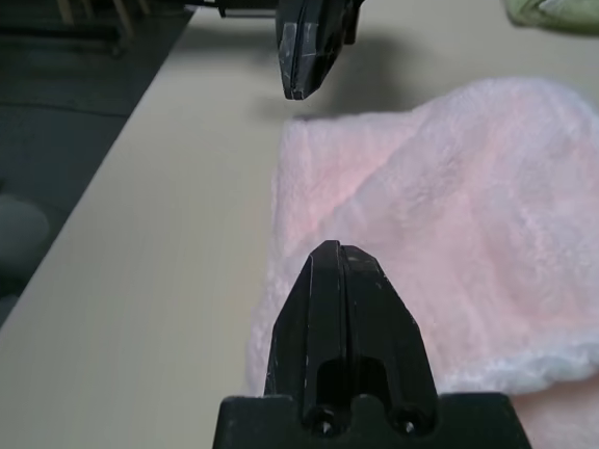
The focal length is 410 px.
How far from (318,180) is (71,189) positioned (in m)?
1.490

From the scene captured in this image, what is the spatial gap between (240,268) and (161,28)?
7.785 feet

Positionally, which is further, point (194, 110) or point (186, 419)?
point (194, 110)

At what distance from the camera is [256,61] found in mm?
311

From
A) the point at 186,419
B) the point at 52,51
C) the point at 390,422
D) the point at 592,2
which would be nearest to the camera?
the point at 390,422

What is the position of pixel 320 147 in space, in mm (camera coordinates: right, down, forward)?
(9, -33, 176)

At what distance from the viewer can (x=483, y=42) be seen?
320 mm

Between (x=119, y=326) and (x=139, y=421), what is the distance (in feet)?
0.136

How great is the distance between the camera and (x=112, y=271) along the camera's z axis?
0.189 metres

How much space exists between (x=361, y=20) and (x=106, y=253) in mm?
287

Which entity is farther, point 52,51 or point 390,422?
point 52,51

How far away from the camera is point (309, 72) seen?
17.5 centimetres

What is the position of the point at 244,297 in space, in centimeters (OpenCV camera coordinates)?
(-2.4, 3.2, 17.8)

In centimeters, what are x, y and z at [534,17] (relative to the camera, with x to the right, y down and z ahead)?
(18.9, -16.7, 32.6)

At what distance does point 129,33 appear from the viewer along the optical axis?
2.075m

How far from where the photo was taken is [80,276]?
0.613 ft

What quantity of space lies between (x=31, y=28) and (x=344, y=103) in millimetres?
2342

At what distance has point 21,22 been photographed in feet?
6.616

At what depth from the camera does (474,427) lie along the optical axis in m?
0.058

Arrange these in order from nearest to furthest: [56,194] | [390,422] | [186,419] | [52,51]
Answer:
[390,422] < [186,419] < [56,194] < [52,51]

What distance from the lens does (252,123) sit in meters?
0.260

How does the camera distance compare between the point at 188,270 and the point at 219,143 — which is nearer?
the point at 188,270

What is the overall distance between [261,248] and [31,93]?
2.104 metres
